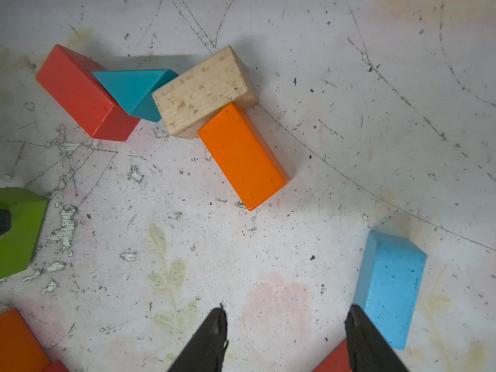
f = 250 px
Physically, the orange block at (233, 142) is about 2.3 in in length.
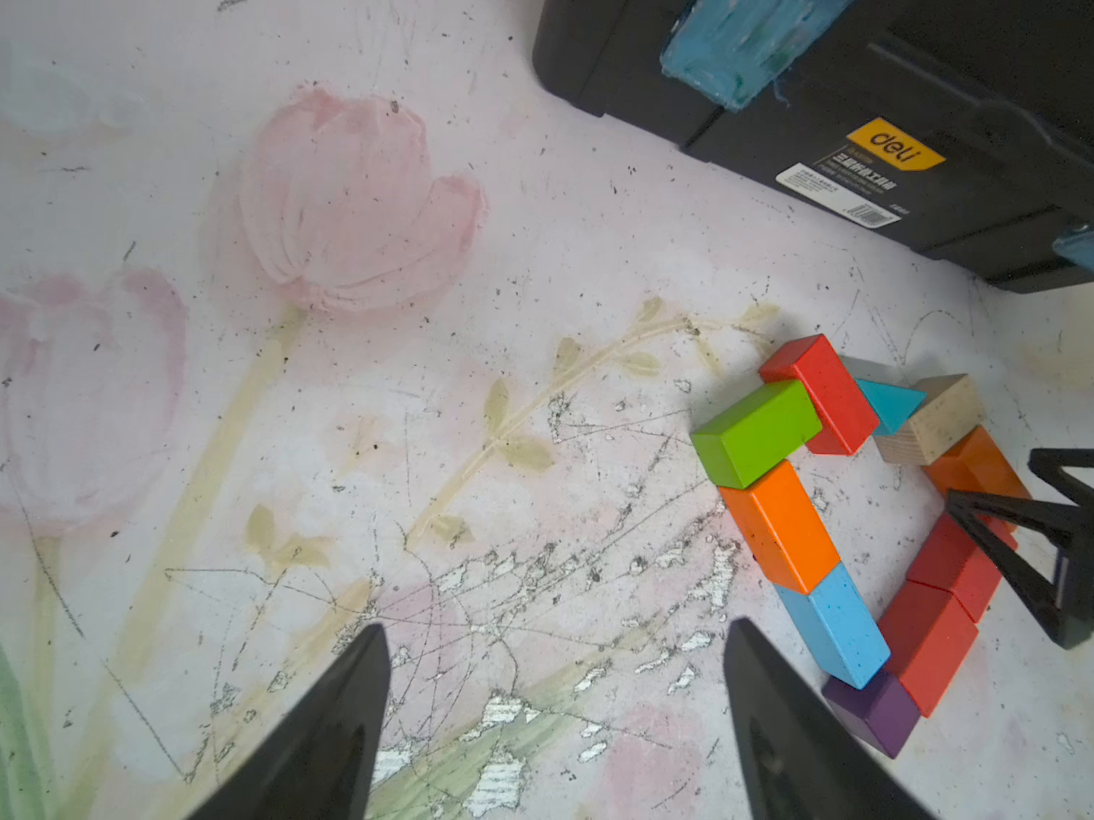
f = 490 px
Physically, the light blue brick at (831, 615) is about 2.2 in in length.
